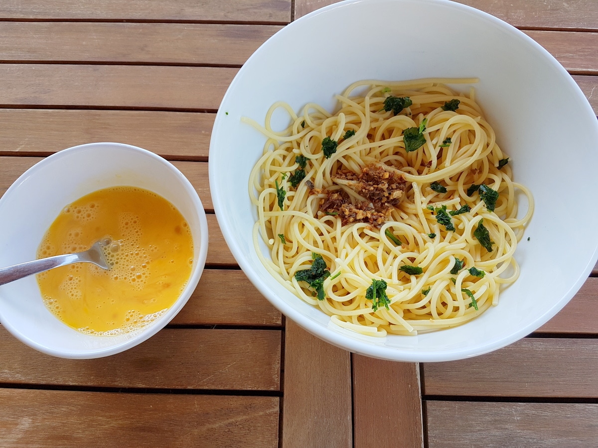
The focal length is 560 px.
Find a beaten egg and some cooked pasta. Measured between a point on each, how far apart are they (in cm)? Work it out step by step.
Beaten egg: pixel (128, 257), depth ≈ 38.4 cm
Cooked pasta: pixel (388, 208), depth ≈ 41.3 cm
Offset in the image plane ≈ 18.5 cm
Depth offset = 41.3 - 38.4 = 2.9 cm
Total distance = sqrt(offset in the image plane^2 + depth offset^2) = sqrt(18.5^2 + 2.9^2) = 18.7 cm
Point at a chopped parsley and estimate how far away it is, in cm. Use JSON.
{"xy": [315, 275], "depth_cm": 38.2}
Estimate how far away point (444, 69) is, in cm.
42.0
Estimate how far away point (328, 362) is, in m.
0.406
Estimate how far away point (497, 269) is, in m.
0.390
